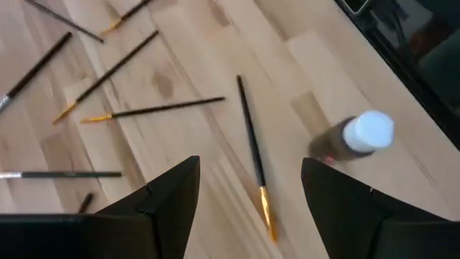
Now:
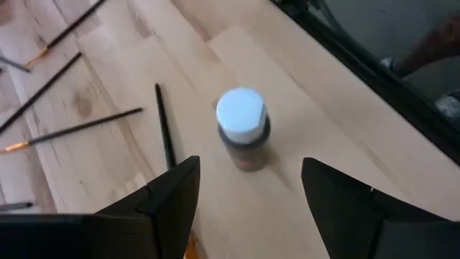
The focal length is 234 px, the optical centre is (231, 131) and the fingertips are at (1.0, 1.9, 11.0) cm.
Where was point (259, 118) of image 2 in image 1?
[388, 139]
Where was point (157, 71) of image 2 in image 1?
[237, 62]
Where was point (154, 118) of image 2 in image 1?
[237, 108]
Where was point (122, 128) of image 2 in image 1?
[206, 114]
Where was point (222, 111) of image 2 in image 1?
[364, 130]
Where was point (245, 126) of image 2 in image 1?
[378, 143]
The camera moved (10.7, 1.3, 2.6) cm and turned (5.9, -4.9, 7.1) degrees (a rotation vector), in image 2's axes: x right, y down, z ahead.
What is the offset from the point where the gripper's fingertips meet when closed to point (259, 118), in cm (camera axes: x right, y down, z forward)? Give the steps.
Match in image 1: (388, 139)
Lens distortion: small
Without the rotation = (388, 139) rotated by (-5.9, 4.9, -7.1) degrees = (421, 142)
Disparity in x = 421 - 259 = 162 px
Pixels from centre = 421 - 231 = 190 px
Depth = (focal length × move right - pixels from centre × move ahead) / disparity = (234 × 10.7 - 190 × 2.6) / 162 = (2503.8 - 494) / 162 = 2009.8 / 162 = 12.4 cm
Right of the camera = (x - centre x) × depth / focal length = (259 - 231) × 12.4 / 234 = 1.5 cm
Down from the camera = (y - centre y) × depth / focal length = (118 - 131) × 12.4 / 234 = -0.7 cm
From the fingertips = (right, down, depth) - fingertips = (1.5, -0.7, 12.4) - (1.0, 1.9, 11.0) = (0.5, -2.6, 1.4) cm
Between the fingers? no
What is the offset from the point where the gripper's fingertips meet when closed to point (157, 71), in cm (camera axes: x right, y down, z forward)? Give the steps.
Match in image 1: (237, 62)
Lens distortion: small
Without the rotation = (237, 62) rotated by (-5.9, 4.9, -7.1) degrees = (250, 86)
Disparity in x = 250 - 157 = 93 px
Pixels from centre = 250 - 231 = 19 px
Depth = (focal length × move right - pixels from centre × move ahead) / disparity = (234 × 10.7 - 19 × 2.6) / 93 = (2503.8 - 49.4) / 93 = 2454.4 / 93 = 26.4 cm
Right of the camera = (x - centre x) × depth / focal length = (157 - 231) × 26.4 / 234 = -8.3 cm
Down from the camera = (y - centre y) × depth / focal length = (71 - 131) × 26.4 / 234 = -6.8 cm
From the fingertips = (right, down, depth) - fingertips = (-8.3, -6.8, 26.4) - (1.0, 1.9, 11.0) = (-9.3, -8.7, 15.4) cm
Between the fingers? no
